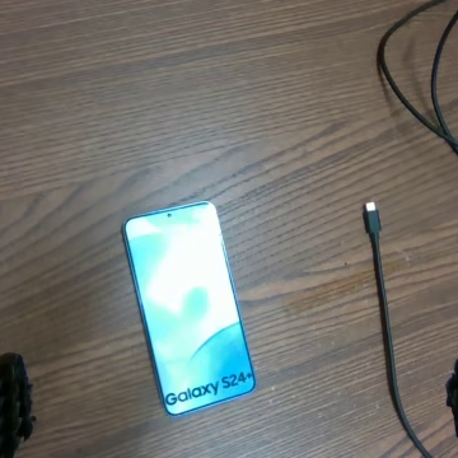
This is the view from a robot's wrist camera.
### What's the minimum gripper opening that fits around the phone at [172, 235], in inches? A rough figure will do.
Something like 3 in.

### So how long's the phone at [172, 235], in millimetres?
Around 157 mm, longest side.

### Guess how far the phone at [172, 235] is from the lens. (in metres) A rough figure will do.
0.33 m from the camera.

